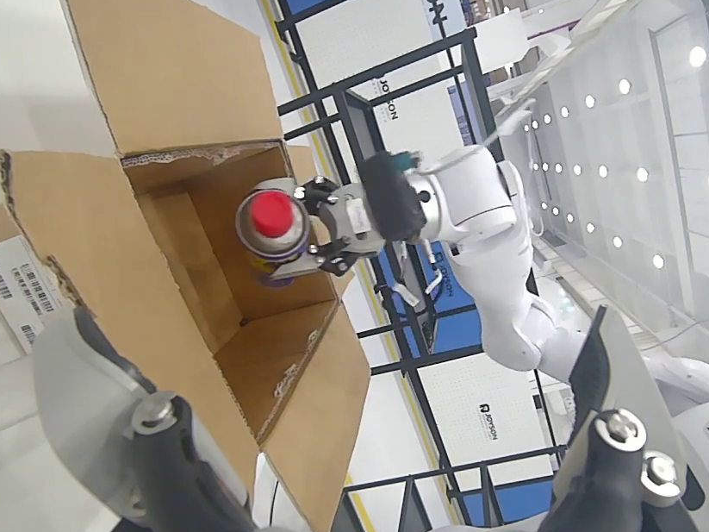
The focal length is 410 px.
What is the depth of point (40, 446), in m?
0.304
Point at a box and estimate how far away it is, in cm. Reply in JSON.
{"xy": [132, 234], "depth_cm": 23.4}
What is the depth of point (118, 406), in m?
0.080
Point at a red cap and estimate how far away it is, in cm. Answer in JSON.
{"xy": [270, 209], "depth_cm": 35.6}
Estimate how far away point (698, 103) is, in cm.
422.5
